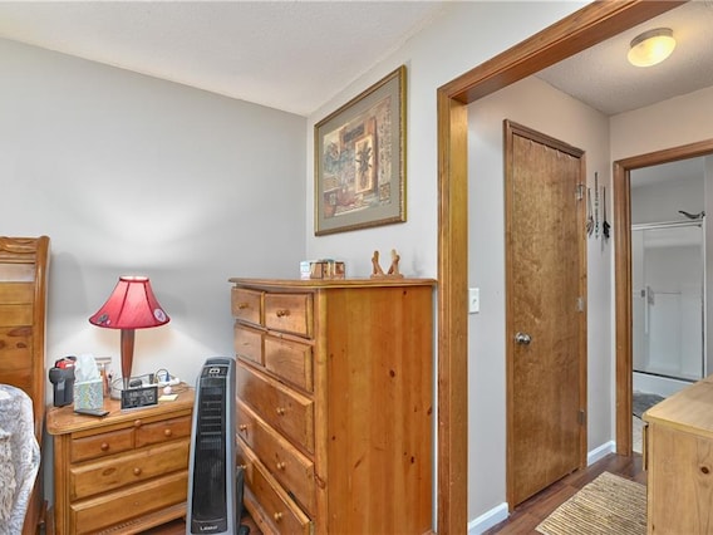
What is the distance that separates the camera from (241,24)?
1.74 m

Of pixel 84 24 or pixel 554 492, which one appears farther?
pixel 554 492

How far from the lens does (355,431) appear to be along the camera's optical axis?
146cm

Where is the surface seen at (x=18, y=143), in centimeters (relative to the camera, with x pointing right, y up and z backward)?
(-168, 62, -189)

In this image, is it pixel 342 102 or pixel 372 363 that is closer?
pixel 372 363

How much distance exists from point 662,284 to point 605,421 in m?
2.75

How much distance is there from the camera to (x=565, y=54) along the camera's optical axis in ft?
4.26

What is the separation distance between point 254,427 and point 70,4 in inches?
82.0

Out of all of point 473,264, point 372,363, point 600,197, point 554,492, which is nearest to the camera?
point 372,363

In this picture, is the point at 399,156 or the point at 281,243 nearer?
the point at 399,156

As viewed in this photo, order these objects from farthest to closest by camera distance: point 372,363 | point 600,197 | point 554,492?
point 600,197 > point 554,492 > point 372,363

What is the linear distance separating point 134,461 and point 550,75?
298cm

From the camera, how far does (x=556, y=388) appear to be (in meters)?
2.22

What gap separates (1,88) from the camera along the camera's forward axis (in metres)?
1.86

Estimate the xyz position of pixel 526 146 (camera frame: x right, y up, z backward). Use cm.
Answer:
(95, 68, -208)

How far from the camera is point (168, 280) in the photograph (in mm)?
2268

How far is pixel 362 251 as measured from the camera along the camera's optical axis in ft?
7.16

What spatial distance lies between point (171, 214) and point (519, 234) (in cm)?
202

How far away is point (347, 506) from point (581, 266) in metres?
2.00

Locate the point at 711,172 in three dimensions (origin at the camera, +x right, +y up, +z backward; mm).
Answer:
(3115, 832, -3244)

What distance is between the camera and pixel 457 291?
1.62 metres

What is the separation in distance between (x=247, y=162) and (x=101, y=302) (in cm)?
121

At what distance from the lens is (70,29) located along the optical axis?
1.79 meters
